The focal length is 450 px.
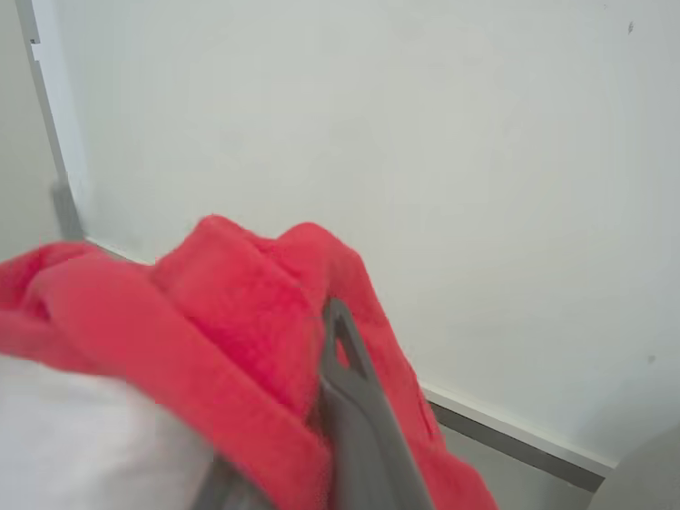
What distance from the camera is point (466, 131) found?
1.798 ft

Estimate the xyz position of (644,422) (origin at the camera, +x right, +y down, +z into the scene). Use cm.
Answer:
(39.3, 21.5, 55.0)

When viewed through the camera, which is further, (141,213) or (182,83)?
(141,213)

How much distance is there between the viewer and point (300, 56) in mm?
629

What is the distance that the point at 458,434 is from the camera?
2.340 feet

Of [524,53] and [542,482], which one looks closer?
[524,53]

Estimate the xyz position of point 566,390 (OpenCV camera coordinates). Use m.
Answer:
(0.309, 0.185, 0.592)

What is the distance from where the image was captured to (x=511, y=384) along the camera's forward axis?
0.633 m

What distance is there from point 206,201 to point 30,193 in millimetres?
322

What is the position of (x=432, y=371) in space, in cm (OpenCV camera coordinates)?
(14.8, 18.8, 70.2)

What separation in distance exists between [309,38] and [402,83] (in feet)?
0.486

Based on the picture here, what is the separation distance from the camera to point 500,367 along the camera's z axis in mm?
633

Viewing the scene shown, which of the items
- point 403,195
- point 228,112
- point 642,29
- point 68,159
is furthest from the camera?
point 68,159

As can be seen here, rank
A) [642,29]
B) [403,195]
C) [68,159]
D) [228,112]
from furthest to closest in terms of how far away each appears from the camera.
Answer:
[68,159] → [228,112] → [403,195] → [642,29]

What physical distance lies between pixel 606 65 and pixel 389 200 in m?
0.288

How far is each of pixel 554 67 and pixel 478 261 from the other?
0.237 metres

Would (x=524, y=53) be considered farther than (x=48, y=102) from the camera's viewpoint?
No

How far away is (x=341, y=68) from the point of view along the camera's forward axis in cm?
60.5

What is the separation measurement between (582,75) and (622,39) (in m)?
0.044

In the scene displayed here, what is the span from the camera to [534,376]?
2.002 ft

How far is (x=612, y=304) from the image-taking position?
52.4cm

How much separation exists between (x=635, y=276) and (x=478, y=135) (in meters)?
0.241

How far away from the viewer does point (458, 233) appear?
23.50 inches
